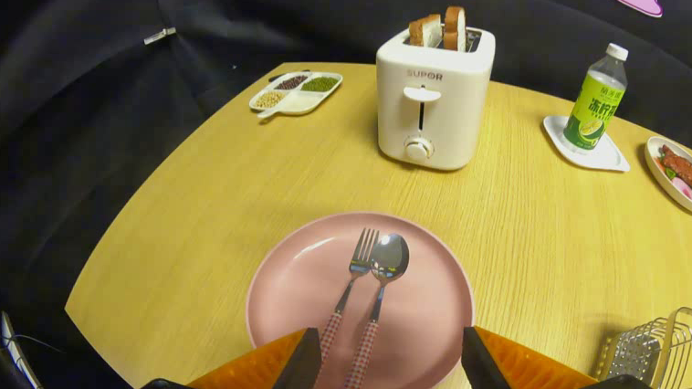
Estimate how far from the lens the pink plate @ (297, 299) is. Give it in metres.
About 0.263 m

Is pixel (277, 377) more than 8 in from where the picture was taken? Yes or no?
No

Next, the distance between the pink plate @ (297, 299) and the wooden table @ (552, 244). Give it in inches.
About 10.9 in

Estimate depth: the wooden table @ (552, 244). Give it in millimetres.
About 266 mm

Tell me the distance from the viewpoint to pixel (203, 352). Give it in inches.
About 9.3 in

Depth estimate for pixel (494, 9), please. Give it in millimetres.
About 441 mm

